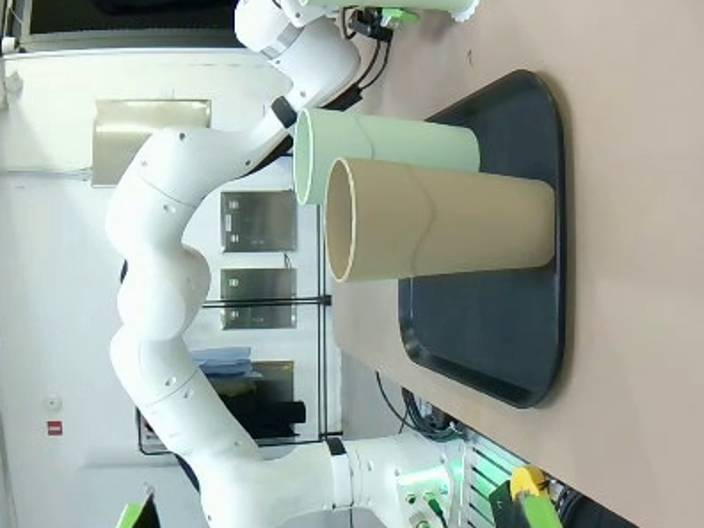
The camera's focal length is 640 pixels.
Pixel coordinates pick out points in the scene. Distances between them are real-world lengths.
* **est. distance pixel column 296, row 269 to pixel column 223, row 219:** 2.0 feet
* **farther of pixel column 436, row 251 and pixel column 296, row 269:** pixel column 296, row 269
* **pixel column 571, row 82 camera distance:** 1.4 feet
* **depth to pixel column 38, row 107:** 14.1 feet
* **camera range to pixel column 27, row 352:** 13.7 feet
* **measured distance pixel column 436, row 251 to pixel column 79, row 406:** 14.5 feet
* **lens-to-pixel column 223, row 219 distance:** 14.7 feet
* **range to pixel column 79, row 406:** 13.9 feet
